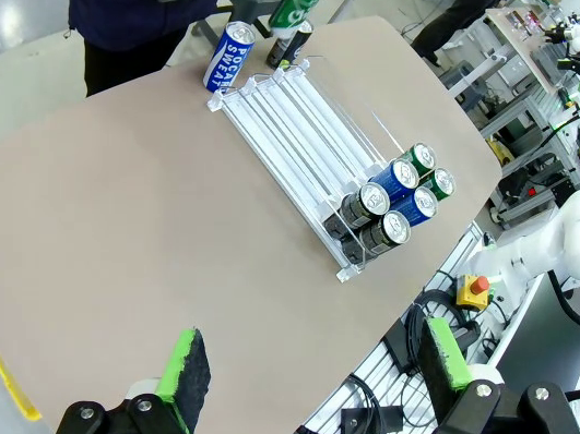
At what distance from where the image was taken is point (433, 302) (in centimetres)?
91.8

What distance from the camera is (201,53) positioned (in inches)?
74.17

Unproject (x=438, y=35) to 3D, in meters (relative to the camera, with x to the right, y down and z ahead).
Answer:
(1.037, -1.267, 2.429)

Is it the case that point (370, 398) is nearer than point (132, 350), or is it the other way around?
point (132, 350)

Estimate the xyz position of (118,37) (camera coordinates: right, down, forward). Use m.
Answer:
(-0.346, -0.366, 0.694)

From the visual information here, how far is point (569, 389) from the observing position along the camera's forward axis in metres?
0.952

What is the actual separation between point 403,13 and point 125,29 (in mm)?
3040

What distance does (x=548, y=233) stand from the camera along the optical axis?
82.9 centimetres

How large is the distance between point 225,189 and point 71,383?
363 mm

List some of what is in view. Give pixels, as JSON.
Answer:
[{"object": "white wire can rack", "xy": [302, 146]}]

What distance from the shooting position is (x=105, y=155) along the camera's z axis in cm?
53.9

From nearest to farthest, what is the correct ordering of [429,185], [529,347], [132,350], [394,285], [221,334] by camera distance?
[132,350], [221,334], [429,185], [394,285], [529,347]

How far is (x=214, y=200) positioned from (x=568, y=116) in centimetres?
259.4

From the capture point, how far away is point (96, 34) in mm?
681

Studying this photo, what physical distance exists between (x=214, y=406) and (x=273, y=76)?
0.579 metres

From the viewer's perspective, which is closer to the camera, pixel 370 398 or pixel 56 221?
pixel 56 221

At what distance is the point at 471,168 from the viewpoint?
3.130 ft

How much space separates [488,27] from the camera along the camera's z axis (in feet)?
9.749
